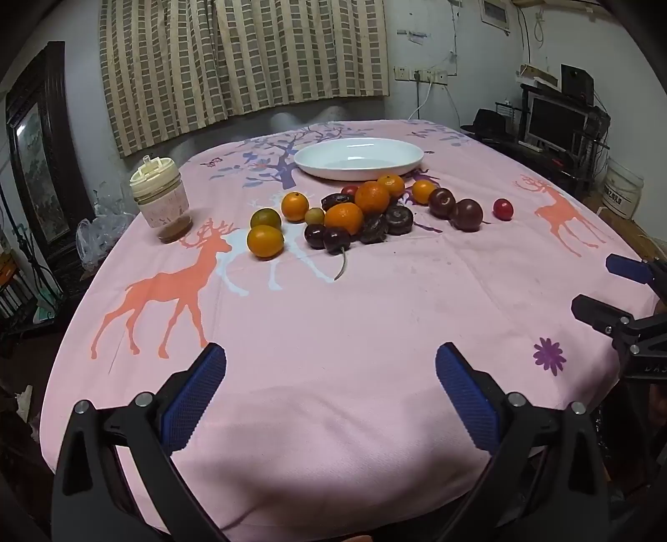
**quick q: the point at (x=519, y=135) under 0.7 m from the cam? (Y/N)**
N.

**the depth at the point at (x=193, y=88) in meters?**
~0.788 m.

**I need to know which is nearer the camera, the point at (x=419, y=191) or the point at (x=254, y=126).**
The point at (x=419, y=191).

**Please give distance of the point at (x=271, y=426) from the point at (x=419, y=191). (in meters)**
~0.331 m.

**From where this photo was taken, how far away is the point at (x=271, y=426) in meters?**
~0.145 m.

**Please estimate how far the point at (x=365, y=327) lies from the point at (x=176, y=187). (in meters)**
~0.327 m.

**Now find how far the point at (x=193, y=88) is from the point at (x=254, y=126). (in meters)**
~0.389 m.

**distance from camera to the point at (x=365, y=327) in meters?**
~0.202 m.

